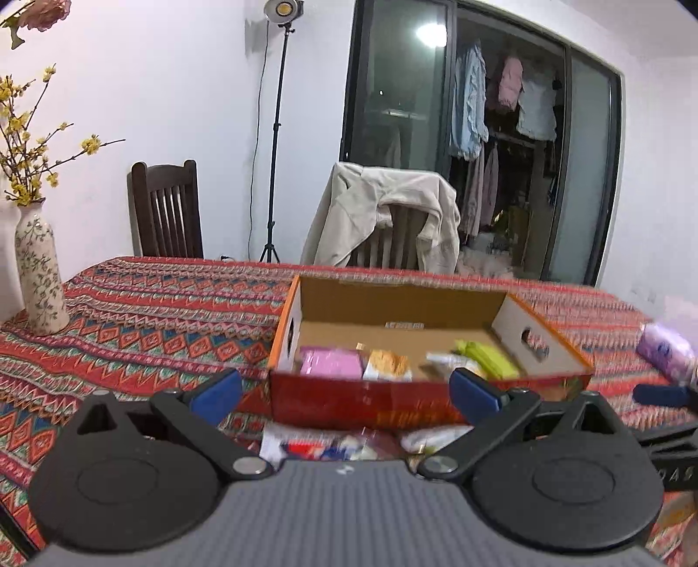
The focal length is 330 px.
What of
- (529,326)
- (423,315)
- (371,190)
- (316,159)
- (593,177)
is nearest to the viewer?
(529,326)

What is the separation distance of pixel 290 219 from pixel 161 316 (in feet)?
4.886

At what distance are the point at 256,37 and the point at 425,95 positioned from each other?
44.60 inches

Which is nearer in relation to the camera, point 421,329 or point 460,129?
point 421,329

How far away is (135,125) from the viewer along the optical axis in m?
0.657

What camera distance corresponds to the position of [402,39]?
1.656 meters

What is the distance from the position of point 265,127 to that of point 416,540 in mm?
1880

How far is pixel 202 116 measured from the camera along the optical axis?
1060 millimetres

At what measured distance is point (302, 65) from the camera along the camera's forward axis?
153.4cm

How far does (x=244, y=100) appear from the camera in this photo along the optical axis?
1.454 m

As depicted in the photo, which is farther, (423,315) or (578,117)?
(578,117)

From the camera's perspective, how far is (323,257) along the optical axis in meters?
1.210

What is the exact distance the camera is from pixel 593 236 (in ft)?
7.227

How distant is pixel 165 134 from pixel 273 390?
965mm

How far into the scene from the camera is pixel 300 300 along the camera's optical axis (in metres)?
0.457

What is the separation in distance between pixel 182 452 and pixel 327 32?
2.132 m

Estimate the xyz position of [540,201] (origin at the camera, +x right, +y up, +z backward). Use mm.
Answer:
(2317, 1079, -3316)

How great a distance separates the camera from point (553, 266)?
231.6 cm

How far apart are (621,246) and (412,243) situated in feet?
7.272

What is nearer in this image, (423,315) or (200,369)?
(200,369)

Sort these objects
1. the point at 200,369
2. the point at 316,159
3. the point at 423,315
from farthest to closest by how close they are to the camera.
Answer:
the point at 316,159 → the point at 423,315 → the point at 200,369

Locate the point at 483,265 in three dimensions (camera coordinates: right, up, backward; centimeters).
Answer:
(149.0, 27.8, -334.0)

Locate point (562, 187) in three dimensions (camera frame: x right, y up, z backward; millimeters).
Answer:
(1664, 804, -2034)
